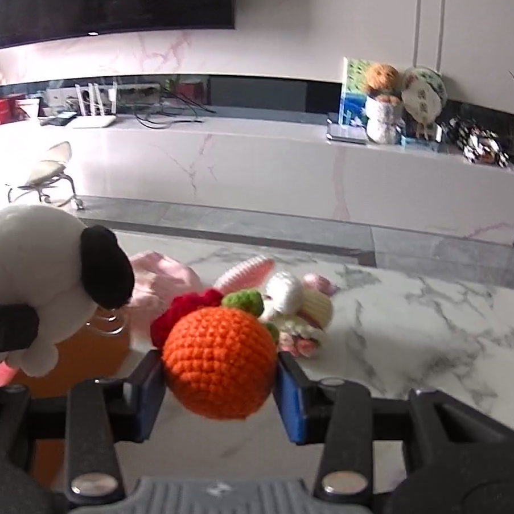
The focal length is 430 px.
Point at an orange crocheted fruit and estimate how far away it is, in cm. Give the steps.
Position in the image: (220, 353)
Endpoints: (163, 363), (275, 363)
Span in pixels = 275 − 163 = 112 px
Actual span ≈ 3.5 cm
Depth = focal length × actual span ÷ span in pixels = 430 × 3.5 ÷ 112 = 13.4 cm
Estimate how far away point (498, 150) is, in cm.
133.8
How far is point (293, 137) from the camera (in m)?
1.505
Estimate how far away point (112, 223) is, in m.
1.595
